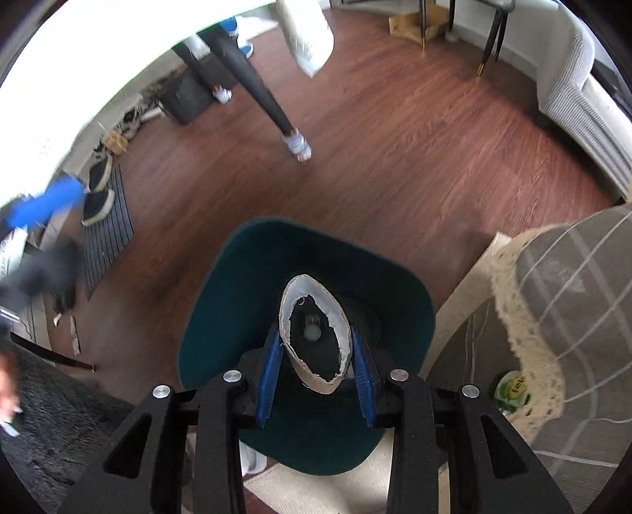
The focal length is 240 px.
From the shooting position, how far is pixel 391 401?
69 mm

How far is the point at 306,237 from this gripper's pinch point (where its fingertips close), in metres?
0.14

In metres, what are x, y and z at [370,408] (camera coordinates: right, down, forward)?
(0.018, 0.046, 0.069)

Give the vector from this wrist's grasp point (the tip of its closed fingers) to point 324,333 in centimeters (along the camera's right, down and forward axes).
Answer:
(1.7, 8.9, 31.5)

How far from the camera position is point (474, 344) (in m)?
0.30

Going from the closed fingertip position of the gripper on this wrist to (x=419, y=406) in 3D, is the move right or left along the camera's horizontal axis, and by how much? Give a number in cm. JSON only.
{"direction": "right", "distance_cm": 3.0}

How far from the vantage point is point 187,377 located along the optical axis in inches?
8.62

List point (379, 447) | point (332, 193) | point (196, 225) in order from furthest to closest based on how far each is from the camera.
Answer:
point (196, 225)
point (332, 193)
point (379, 447)

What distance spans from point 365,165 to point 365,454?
1.925 ft

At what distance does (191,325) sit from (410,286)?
227mm

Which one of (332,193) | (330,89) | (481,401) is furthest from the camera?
(330,89)

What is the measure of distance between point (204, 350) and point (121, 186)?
3.226ft

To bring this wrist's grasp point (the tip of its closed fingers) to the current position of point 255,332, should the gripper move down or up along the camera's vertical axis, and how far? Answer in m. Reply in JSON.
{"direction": "down", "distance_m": 0.071}

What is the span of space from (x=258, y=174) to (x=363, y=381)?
2.073ft

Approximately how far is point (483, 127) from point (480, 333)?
2.167 feet

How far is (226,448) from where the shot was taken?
0.152ft

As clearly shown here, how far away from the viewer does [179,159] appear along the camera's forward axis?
71.0 centimetres

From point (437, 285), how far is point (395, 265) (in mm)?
316

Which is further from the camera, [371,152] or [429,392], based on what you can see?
[371,152]

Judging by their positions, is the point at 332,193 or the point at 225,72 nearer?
the point at 332,193

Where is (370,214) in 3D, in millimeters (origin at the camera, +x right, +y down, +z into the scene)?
(124, -118, 529)

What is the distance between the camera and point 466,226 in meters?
0.48

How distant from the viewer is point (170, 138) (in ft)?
2.52

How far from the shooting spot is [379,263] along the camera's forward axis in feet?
0.74

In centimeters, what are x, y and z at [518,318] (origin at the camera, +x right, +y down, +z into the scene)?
(15.3, 3.9, 13.2)

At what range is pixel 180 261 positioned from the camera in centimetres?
59.1

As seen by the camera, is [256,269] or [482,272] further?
[482,272]
